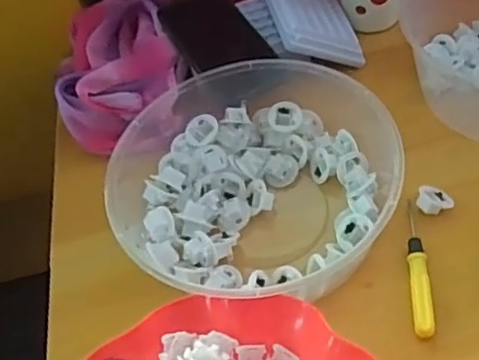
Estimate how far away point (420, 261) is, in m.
0.48
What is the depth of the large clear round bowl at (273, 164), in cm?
53.1
